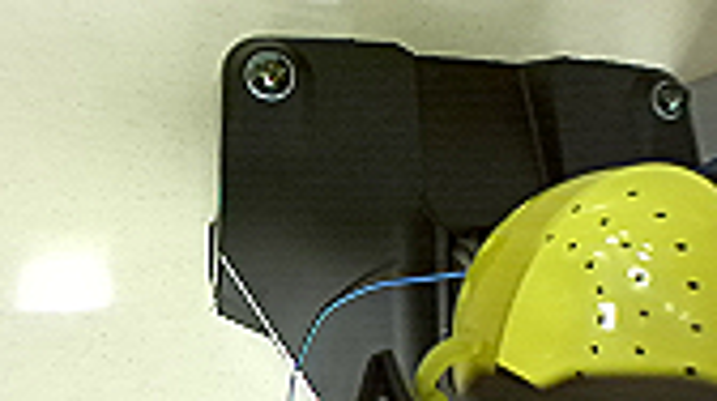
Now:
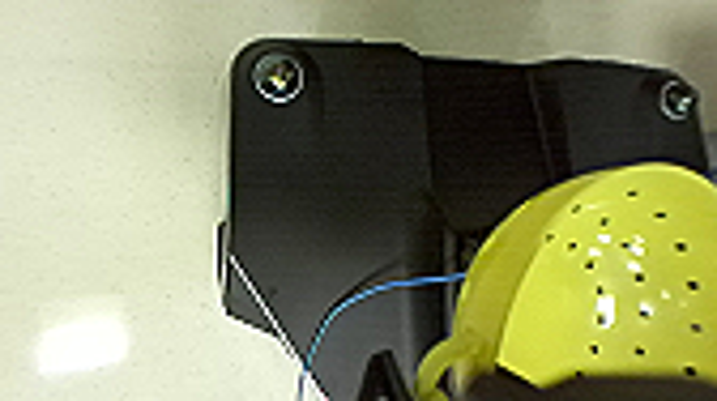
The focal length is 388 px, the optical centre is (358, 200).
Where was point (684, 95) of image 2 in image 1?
[676, 95]
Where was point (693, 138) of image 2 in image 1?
[685, 138]
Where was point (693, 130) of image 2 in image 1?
[685, 129]
